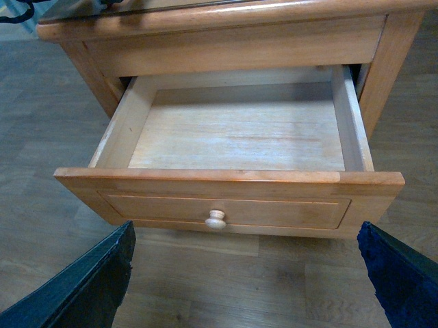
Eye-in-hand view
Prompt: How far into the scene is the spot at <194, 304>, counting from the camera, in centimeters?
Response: 59.9 centimetres.

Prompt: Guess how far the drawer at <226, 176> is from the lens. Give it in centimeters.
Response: 28.2 centimetres.

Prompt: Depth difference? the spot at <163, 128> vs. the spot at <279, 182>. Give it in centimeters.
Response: 22.2 centimetres.

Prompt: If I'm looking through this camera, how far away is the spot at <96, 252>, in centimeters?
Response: 7.9 centimetres.

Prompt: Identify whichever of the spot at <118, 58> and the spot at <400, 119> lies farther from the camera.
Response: The spot at <400, 119>.

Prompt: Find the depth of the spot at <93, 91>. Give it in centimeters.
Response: 45.4 centimetres.

